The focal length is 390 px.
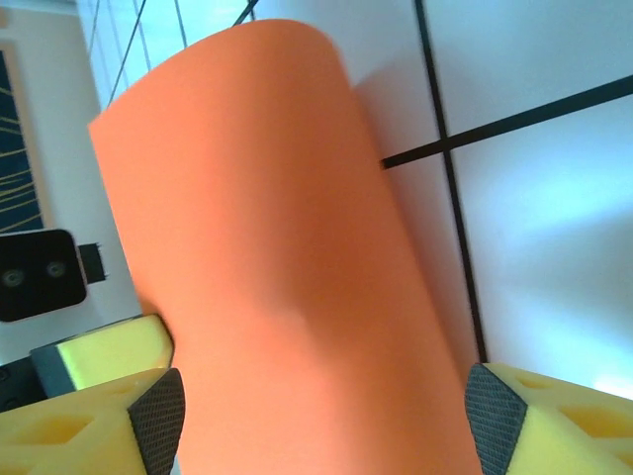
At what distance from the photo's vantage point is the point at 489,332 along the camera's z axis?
4.96 inches

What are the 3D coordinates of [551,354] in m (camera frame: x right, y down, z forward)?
(0.067, 0.032, 0.111)

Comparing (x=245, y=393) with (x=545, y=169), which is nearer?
(x=545, y=169)

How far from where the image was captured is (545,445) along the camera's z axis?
0.062 meters

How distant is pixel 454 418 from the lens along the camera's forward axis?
0.129m

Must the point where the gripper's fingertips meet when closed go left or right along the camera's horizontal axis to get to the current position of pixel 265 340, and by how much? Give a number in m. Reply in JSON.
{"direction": "left", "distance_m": 0.018}

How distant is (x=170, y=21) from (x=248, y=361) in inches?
11.18

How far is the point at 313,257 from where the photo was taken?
0.119 m

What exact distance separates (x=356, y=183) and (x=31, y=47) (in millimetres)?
725

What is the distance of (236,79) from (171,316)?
0.083 m

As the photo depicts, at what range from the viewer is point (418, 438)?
12.3 cm

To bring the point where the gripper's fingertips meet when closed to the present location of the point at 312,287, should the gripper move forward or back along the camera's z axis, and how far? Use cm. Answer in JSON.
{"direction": "forward", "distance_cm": 2.5}

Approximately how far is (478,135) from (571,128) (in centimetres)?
2.5

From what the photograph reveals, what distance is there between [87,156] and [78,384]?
1.996 feet

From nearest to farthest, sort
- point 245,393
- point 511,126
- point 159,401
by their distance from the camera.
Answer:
point 159,401, point 511,126, point 245,393

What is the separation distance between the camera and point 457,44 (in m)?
0.115

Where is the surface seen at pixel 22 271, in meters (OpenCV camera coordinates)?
(-0.143, 0.014, 0.188)

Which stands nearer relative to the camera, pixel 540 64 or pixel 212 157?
pixel 540 64

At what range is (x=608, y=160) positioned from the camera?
0.091 metres

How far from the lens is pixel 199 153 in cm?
12.0

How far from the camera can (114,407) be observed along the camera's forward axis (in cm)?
7.1

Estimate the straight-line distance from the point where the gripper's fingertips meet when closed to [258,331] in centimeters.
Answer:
3.6

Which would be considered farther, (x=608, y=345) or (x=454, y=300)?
(x=454, y=300)

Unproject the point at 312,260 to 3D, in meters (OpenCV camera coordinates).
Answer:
(-0.001, 0.006, 0.119)

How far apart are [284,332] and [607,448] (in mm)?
82

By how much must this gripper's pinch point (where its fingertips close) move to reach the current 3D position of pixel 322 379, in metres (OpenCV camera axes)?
(0.000, 0.008, 0.026)

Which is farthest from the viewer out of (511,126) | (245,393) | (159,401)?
(245,393)
